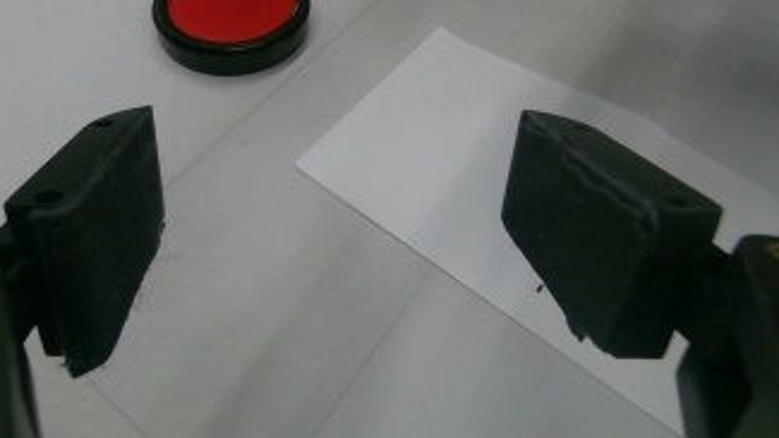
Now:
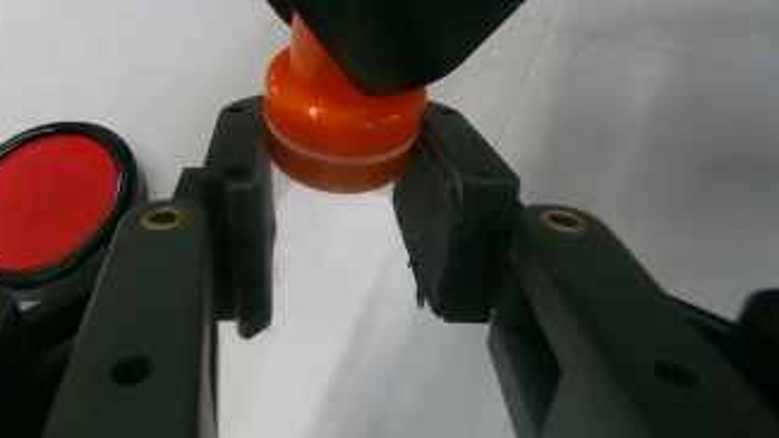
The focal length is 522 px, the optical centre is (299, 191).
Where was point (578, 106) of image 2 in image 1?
[660, 31]
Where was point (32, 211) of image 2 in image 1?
[223, 9]
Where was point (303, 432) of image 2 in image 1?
[429, 189]
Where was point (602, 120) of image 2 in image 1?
[678, 43]
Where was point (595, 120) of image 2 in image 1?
[672, 42]
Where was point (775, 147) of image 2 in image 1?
out of view
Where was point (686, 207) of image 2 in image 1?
[736, 108]
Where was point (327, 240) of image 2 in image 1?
[453, 78]
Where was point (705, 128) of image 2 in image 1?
[759, 62]
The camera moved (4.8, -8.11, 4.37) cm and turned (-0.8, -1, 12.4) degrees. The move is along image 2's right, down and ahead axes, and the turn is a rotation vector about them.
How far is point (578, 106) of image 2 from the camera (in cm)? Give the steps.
Match in image 1: (660, 31)
Lens distortion: small
Without the rotation = (660, 31) rotated by (0.8, 1, -12.4) degrees = (631, -55)
Disparity in y = -55 - 106 = -161 px
Pixels from centre = -55 - 191 = -246 px
Depth = (focal length × move down - pixels from centre × move ahead) / disparity = (522 × (-8.11) - (-246) × 4.37) / (-161) = (-4233.42 - (-1075.02)) / (-161) = -3158.4 / (-161) = 19.6 cm
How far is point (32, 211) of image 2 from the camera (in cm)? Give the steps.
Match in image 1: (223, 9)
Lens distortion: small
Without the rotation = (223, 9) rotated by (0.8, 1, -12.4) degrees = (194, 21)
Disparity in y = 21 - 211 = -190 px
Pixels from centre = 21 - 191 = -170 px
Depth = (focal length × move down - pixels from centre × move ahead) / disparity = (522 × (-8.11) - (-170) × 4.37) / (-190) = (-4233.42 - (-742.9)) / (-190) = -3490.52 / (-190) = 18.4 cm
